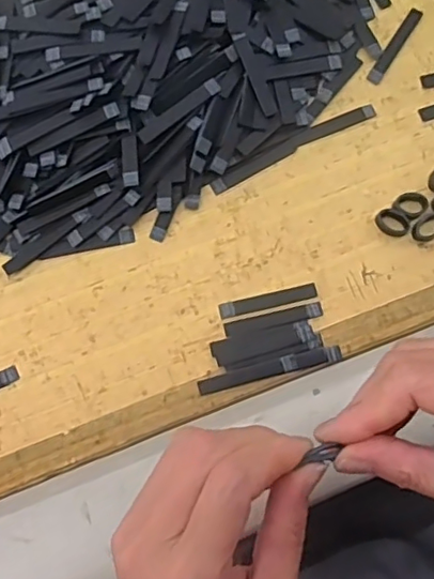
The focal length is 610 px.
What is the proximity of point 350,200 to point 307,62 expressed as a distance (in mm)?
95

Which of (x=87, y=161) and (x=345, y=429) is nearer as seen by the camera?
(x=345, y=429)

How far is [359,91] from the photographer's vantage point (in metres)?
0.39

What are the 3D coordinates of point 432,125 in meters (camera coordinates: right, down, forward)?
(0.142, -0.108, 0.389)

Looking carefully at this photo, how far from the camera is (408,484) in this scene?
0.808ft

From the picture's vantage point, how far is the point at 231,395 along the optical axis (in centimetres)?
36.8

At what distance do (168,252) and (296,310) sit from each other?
8.8 centimetres

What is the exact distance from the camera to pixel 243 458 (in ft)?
0.77

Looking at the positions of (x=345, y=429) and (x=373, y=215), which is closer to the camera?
(x=345, y=429)

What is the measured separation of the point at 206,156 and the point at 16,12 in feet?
0.52

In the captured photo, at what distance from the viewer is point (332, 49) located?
0.39 meters

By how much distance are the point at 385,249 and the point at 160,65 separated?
181 millimetres

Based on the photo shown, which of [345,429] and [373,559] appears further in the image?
[373,559]

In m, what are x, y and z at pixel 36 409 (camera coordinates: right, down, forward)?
(-0.107, 0.071, 0.368)

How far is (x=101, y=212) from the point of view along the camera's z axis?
0.38 metres

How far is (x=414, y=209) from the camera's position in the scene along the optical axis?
0.38m

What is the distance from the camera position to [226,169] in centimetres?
37.8

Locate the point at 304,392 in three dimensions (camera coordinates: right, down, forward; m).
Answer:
(0.055, 0.064, 0.383)

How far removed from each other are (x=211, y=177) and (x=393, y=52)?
0.15 metres

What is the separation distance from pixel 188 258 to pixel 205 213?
31 millimetres

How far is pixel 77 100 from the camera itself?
14.43 inches
